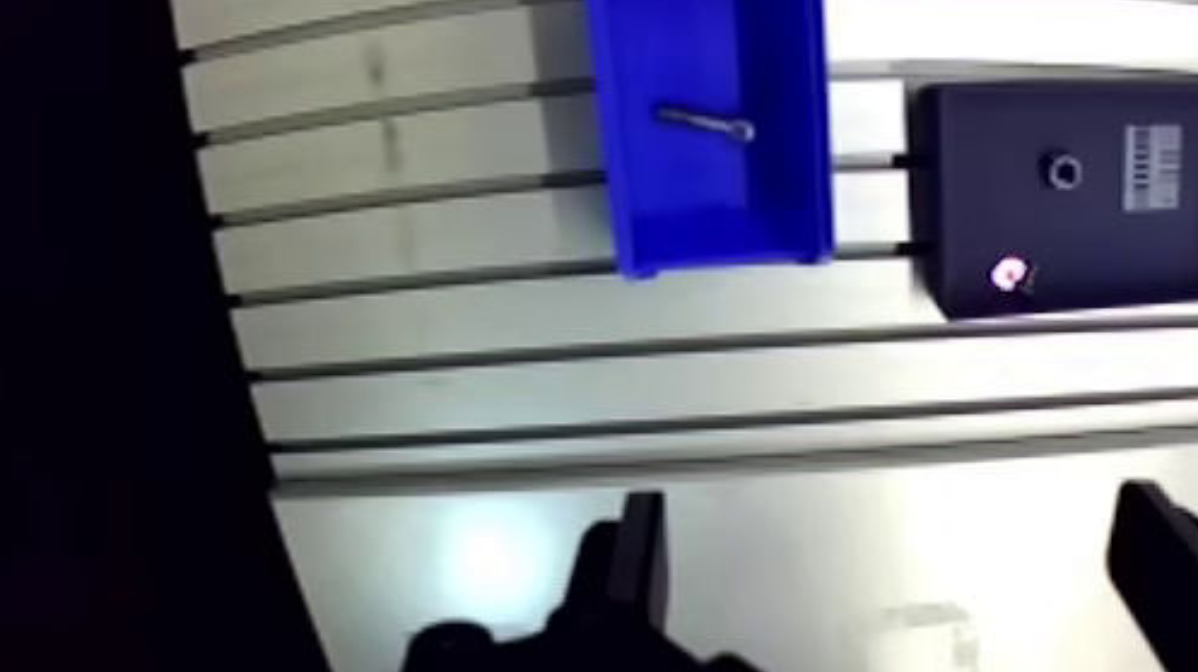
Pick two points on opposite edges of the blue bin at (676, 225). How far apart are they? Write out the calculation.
Actual size ≈ 10.3 cm
Opposite edges: (595, 110), (829, 98)
Size in pixels = √((829 - 595)² + (110 - 98)²) = 234 px
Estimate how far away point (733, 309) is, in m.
0.51
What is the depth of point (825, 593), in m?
0.59
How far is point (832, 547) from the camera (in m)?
0.57
